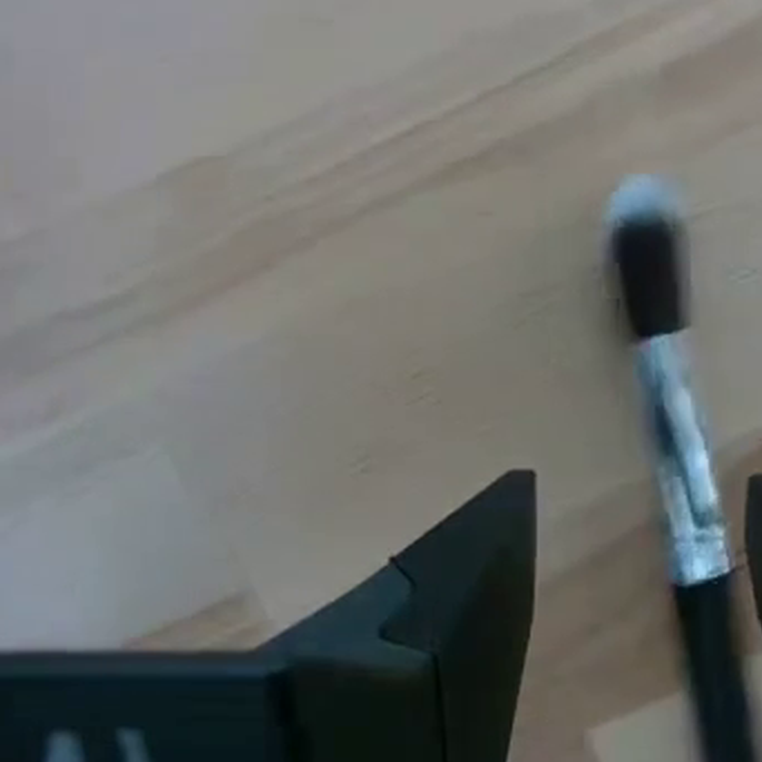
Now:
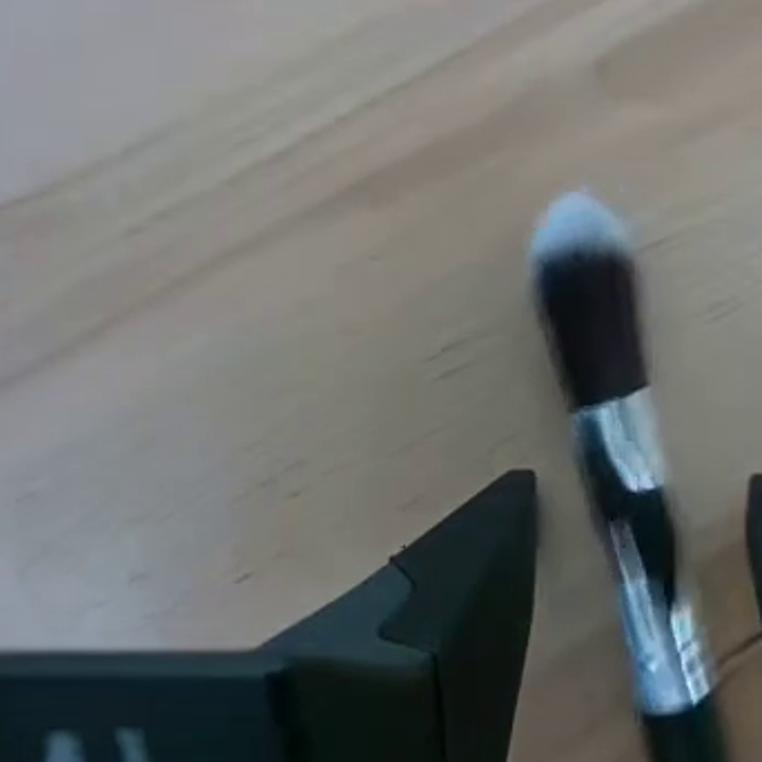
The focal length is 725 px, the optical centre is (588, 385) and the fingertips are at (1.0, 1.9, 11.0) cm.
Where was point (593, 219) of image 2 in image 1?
[652, 195]
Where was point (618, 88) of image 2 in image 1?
[676, 92]
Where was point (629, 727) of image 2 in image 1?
[660, 599]
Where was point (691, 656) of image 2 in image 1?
[715, 537]
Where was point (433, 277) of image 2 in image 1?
[523, 236]
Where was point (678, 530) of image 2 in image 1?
[709, 442]
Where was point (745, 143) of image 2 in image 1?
out of view
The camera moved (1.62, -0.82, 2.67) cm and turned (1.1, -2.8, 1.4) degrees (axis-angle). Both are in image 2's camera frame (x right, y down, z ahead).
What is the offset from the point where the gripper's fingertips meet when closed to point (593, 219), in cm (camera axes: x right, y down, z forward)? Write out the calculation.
In image 1: (652, 195)
Lens distortion: small
Without the rotation = (652, 195) rotated by (-1.1, 2.8, -1.4) degrees = (683, 207)
Disparity in x = 683 − 593 = 90 px
Pixels from centre = 683 − 588 = 95 px
Depth = (focal length × move right − pixels from centre × move ahead) / disparity = (725 × 1.62 − 95 × 2.67) / 90 = (1174.5 − 253.65) / 90 = 920.85 / 90 = 10.2 cm
Right of the camera = (x − centre x) × depth / focal length = (593 − 588) × 10.2 / 725 = 0.1 cm
Down from the camera = (y − centre y) × depth / focal length = (219 − 385) × 10.2 / 725 = -2.3 cm
From the fingertips = (right, down, depth) − fingertips = (0.1, -2.3, 10.2) − (1.0, 1.9, 11.0) = (-0.9, -4.2, -0.8) cm
Between the fingers? no
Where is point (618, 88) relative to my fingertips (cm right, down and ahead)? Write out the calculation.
In image 1: (676, 92)
Lens distortion: small
Without the rotation = (676, 92) rotated by (-1.1, 2.8, -1.4) degrees = (704, 104)
Disparity in x = 704 − 618 = 86 px
Pixels from centre = 704 − 588 = 116 px
Depth = (focal length × move right − pixels from centre × move ahead) / disparity = (725 × 1.62 − 116 × 2.67) / 86 = (1174.5 − 309.72) / 86 = 864.78 / 86 = 10.1 cm
Right of the camera = (x − centre x) × depth / focal length = (618 − 588) × 10.1 / 725 = 0.4 cm
Down from the camera = (y − centre y) × depth / focal length = (88 − 385) × 10.1 / 725 = -4.1 cm
From the fingertips = (right, down, depth) − fingertips = (0.4, -4.1, 10.1) − (1.0, 1.9, 11.0) = (-0.6, -6.0, -0.9) cm
Between the fingers? no
